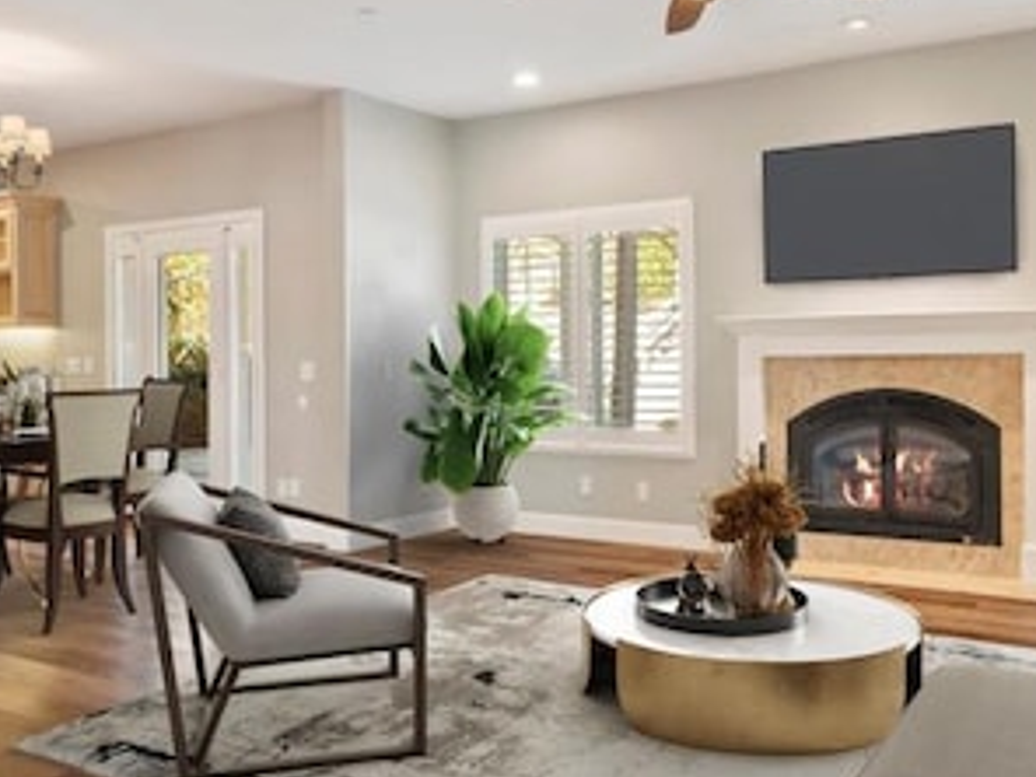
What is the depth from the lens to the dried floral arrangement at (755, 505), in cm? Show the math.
Edge pixels: (706, 515), (805, 515)
True size across the view ≈ 32.3 cm
Apparent size = 805 - 706 = 99 px
Focal length ≈ 1020 px
Distance from the camera = focal length × true size / apparent size = 1020 × 32.3 / 99 = 332.8 cm
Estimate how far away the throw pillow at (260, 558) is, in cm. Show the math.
Edge pixels: (233, 490), (288, 598)
True size across the view ≈ 37.6 cm
Apparent size = √((288 - 233)² + (598 - 490)²) = 121 px
Distance from the camera = focal length × true size / apparent size = 1020 × 37.6 / 121 = 317.0 cm
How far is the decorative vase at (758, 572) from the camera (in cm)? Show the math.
Edge pixels: (753, 538), (753, 616)
True size across the view ≈ 25.8 cm
Apparent size = 616 - 538 = 78 px
Distance from the camera = focal length × true size / apparent size = 1020 × 25.8 / 78 = 337.4 cm
